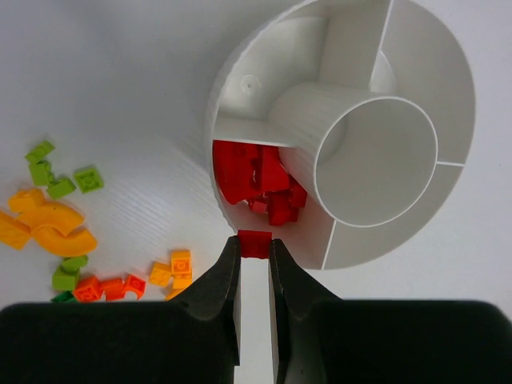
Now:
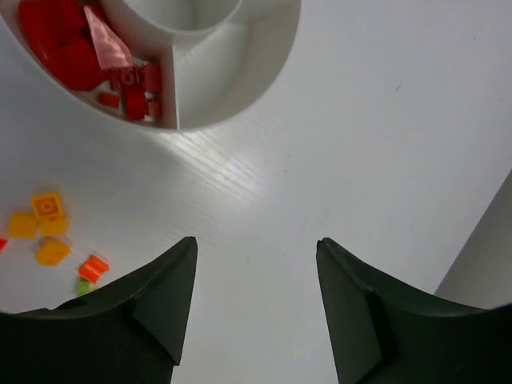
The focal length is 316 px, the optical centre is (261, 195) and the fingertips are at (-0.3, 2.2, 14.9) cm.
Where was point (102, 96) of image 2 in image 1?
[253, 202]
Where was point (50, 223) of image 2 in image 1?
[182, 279]
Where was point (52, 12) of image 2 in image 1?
[237, 150]
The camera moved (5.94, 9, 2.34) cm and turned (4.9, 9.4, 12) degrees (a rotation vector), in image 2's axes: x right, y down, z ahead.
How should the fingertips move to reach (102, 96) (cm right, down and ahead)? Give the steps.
Same point in image 1: (253, 202)
Lens distortion: small
Without the rotation = (253, 202) rotated by (-4.9, -9.4, -12) degrees = (205, 236)
Disparity in y = 236 - 96 = 140 px
Pixels from centre = 236 - 195 = 41 px
Depth = (focal length * move down - pixels from centre * move ahead) / disparity = (316 * 9 - 41 * 2.34) / 140 = (2844 - 95.94) / 140 = 2748.06 / 140 = 19.6 cm
Right of the camera ~ -10.0 cm
Down from the camera ~ -6.3 cm
From the fingertips = (right, down, depth) - fingertips = (-10.0, -6.3, 19.6) - (-0.3, 2.2, 14.9) = (-9.7, -8.5, 4.7) cm
Between the fingers? no
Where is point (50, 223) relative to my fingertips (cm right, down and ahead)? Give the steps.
Same point in image 1: (182, 279)
Lens distortion: small
Without the rotation = (182, 279) rotated by (-4.9, -9.4, -12) degrees = (145, 336)
Disparity in y = 336 - 223 = 113 px
Pixels from centre = 336 - 195 = 141 px
Depth = (focal length * move down - pixels from centre * move ahead) / disparity = (316 * 9 - 141 * 2.34) / 113 = (2844 - 329.94) / 113 = 2514.06 / 113 = 22.2 cm
Right of the camera ~ -15.0 cm
Down from the camera ~ 2.0 cm
From the fingertips = (right, down, depth) - fingertips = (-15.0, 2.0, 22.2) - (-0.3, 2.2, 14.9) = (-14.7, -0.2, 7.3) cm
Between the fingers? no
